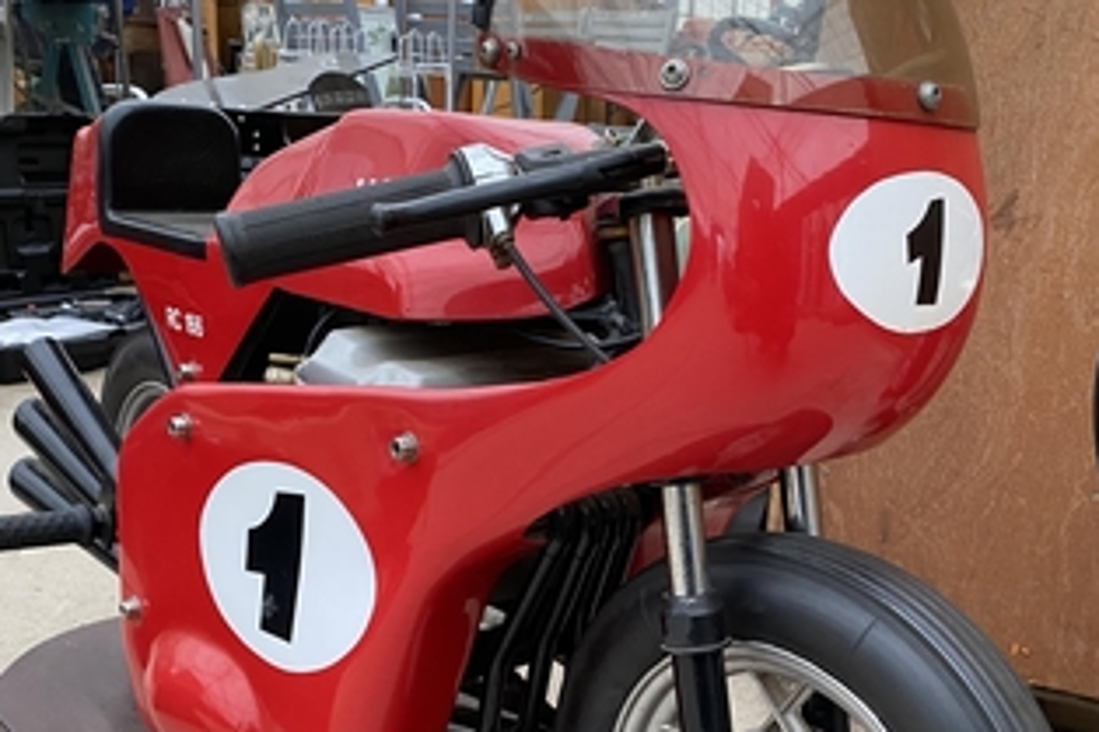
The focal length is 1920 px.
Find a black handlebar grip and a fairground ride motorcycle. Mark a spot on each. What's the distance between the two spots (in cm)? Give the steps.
Black handlebar grip: at (330, 229), depth ≈ 117.6 cm
Fairground ride motorcycle: at (603, 457), depth ≈ 117.7 cm
Difference in the image plane ≈ 21.7 cm
Depth difference = 117.7 - 117.6 = 0.1 cm
Straight-line distance = sqrt(difference in the image plane^2 + depth difference^2) = sqrt(21.7^2 + 0.1^2) = 21.7 cm
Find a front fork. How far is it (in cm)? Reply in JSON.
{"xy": [698, 600], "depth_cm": 118.1}
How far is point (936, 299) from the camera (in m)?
1.159
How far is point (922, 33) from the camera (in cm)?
115.2
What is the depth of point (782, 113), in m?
1.105
